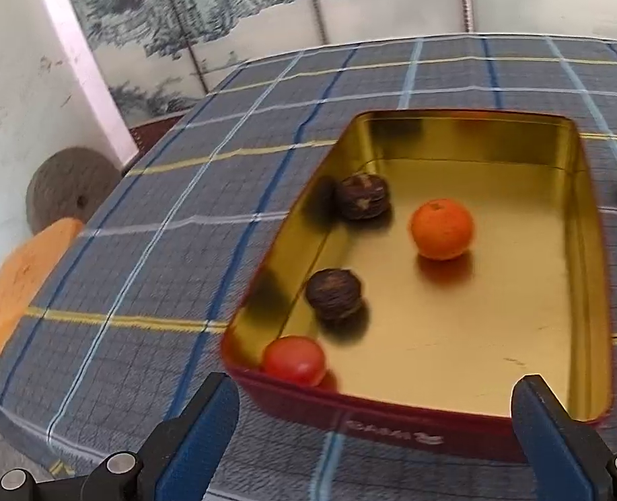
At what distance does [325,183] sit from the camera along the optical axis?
0.29m

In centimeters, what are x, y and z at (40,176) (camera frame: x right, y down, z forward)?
(-103.7, -28.5, 132.3)

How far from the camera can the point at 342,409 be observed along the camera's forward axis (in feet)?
0.53

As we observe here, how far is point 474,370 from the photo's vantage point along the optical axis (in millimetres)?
195

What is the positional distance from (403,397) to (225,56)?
139.8 cm

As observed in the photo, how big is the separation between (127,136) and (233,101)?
1373mm

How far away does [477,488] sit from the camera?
0.15m

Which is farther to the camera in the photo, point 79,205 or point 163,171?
point 79,205

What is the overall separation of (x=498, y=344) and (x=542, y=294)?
44mm

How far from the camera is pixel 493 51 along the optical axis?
49.7cm

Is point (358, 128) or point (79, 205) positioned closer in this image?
point (358, 128)

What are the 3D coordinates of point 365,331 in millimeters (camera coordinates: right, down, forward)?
(32, 47, 234)

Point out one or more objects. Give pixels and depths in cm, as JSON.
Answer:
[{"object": "round grey stone", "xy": [66, 188], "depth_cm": 141.9}, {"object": "red tomato", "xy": [295, 360], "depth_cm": 19.9}, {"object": "gold-lined red tin", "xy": [597, 282], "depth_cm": 16.7}, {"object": "orange stool", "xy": [25, 276], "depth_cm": 75.3}]

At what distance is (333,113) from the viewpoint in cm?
45.2

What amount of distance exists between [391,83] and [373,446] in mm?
430

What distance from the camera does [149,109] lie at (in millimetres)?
1587

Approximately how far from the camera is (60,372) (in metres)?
0.28

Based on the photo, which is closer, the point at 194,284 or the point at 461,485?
the point at 461,485
